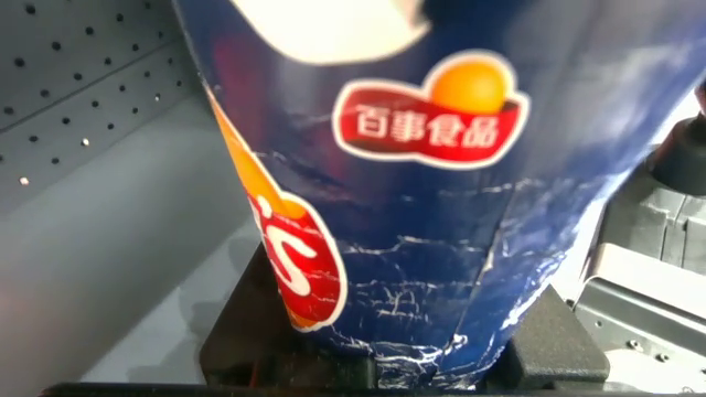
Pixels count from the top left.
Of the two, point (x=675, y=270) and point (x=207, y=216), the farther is point (x=675, y=270).
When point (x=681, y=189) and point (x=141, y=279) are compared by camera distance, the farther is point (x=681, y=189).
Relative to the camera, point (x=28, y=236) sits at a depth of 25.6cm.
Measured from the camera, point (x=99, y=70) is 27.7cm away.
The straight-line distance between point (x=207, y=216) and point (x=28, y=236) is 12.6cm.
